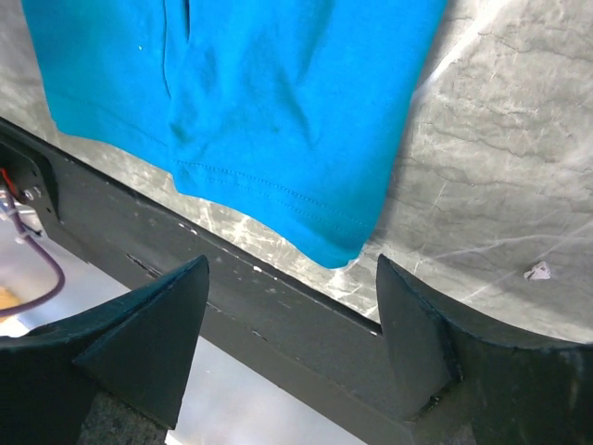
How much farther forward along the approach axis is the blue t-shirt located at (271, 104) than the fingertips? A rough figure will do. 0.05 m
Which way is the small white scrap located at (540, 271) from the gripper, left or right? right
how much do we shift the wrist sideways to center the fingers on the blue t-shirt located at (271, 104)
A rough figure will do. left: 0.01 m
